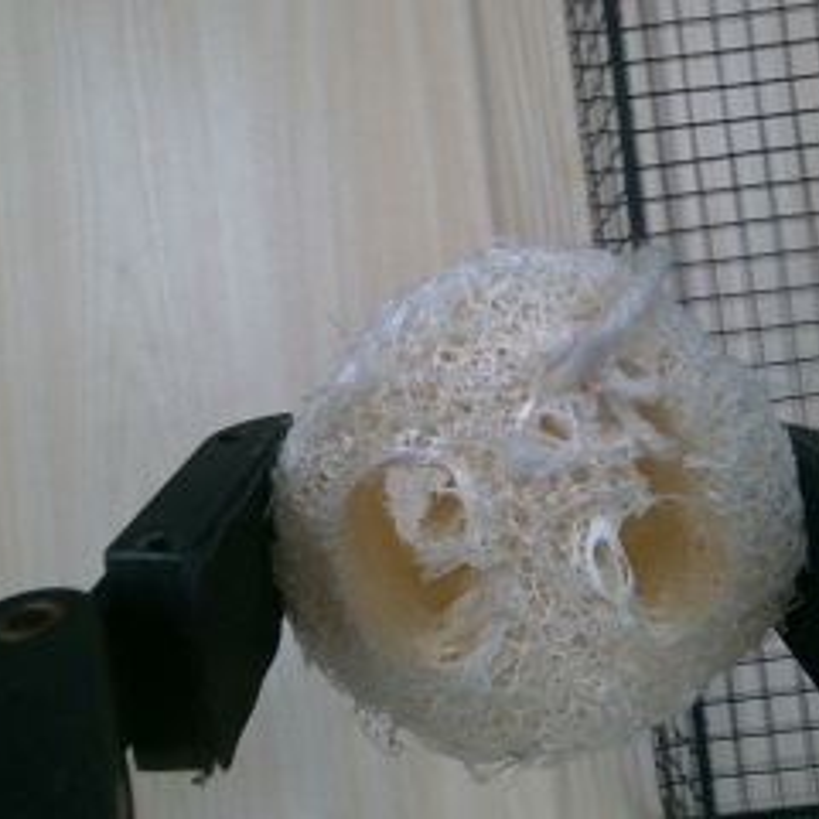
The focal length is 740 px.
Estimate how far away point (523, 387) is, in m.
0.07
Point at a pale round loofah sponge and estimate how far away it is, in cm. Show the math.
Pixel: (537, 503)
Endpoints: (322, 668), (727, 362)
Size in the image = √((727 - 322)² + (668 - 362)²) = 508 px
Real size ≈ 5.2 cm
Distance from the camera = focal length · real size / size in the image = 740 · 5.2 / 508 = 7.6 cm
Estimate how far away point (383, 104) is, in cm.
27.7
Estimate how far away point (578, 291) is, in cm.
6.7
